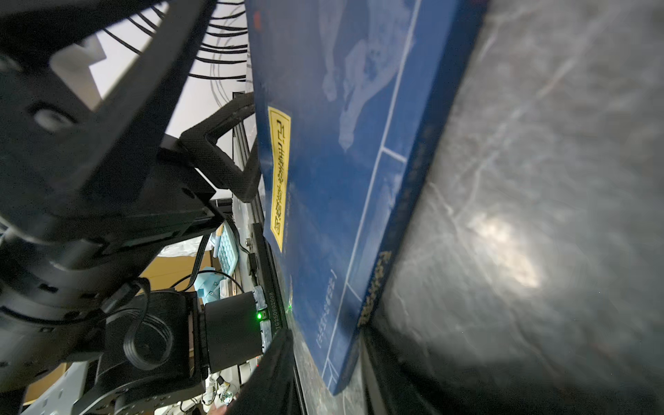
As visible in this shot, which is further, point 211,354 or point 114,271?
point 211,354

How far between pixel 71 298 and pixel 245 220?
218 mm

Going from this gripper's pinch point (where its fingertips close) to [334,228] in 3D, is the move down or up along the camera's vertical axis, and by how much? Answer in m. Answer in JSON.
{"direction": "up", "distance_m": 0.042}

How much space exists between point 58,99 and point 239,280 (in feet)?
1.017

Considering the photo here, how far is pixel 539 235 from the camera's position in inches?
1.63

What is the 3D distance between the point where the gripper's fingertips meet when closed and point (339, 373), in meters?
0.027

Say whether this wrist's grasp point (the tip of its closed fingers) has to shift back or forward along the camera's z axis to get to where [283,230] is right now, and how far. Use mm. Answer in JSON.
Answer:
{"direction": "forward", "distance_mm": 56}

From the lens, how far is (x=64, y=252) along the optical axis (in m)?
0.077

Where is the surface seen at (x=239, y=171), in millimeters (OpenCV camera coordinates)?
(-65, -25, 178)

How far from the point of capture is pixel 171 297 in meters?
0.233

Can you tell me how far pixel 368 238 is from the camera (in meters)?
0.075

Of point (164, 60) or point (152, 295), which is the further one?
point (152, 295)

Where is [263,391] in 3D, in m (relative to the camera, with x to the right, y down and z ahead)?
(-0.017, 0.047, 0.063)

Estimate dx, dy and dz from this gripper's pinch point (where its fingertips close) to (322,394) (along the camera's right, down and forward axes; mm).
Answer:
(-2, 62, 53)

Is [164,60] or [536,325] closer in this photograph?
[536,325]

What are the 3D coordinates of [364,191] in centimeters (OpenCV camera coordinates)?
(1.2, -0.4, 7.2)

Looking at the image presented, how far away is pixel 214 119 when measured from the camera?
0.561ft

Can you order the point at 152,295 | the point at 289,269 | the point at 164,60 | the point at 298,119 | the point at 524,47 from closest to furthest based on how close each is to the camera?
the point at 524,47 < the point at 164,60 < the point at 298,119 < the point at 289,269 < the point at 152,295

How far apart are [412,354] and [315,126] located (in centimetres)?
7.8

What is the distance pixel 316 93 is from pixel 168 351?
230 mm

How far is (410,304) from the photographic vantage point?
0.072 meters

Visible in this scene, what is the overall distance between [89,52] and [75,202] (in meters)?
0.137

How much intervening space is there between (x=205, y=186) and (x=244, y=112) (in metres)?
0.058

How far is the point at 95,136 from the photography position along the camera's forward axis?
6.3cm

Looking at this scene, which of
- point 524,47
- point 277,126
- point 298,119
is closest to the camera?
point 524,47

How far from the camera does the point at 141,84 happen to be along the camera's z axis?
68mm

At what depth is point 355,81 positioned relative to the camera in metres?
0.063
